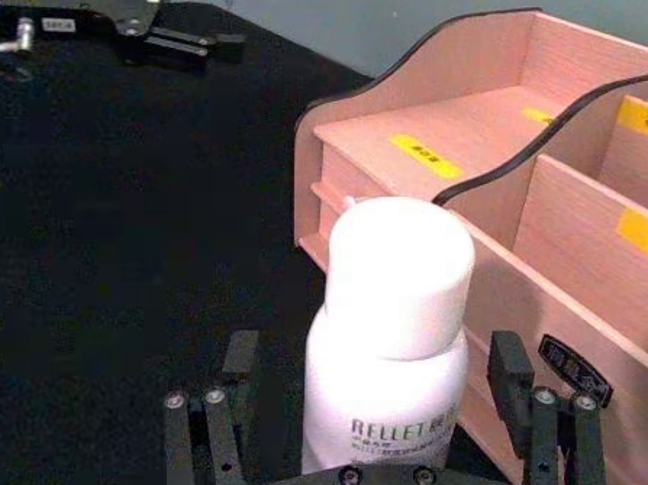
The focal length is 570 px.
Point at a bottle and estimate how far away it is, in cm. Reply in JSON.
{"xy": [386, 369], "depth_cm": 13.6}
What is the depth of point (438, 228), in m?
0.146
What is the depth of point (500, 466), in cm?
23.8
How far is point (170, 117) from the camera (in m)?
0.519
